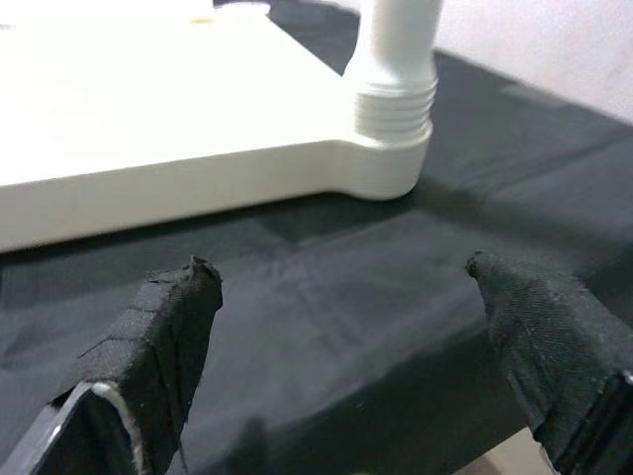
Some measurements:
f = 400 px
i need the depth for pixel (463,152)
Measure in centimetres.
30.9 centimetres.
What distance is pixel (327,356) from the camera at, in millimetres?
163 millimetres.
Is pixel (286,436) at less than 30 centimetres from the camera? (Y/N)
Y.
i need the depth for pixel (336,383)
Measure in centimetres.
15.3 centimetres.
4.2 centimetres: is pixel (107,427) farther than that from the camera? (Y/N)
Y.
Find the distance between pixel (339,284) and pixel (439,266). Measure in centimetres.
5.4 centimetres.
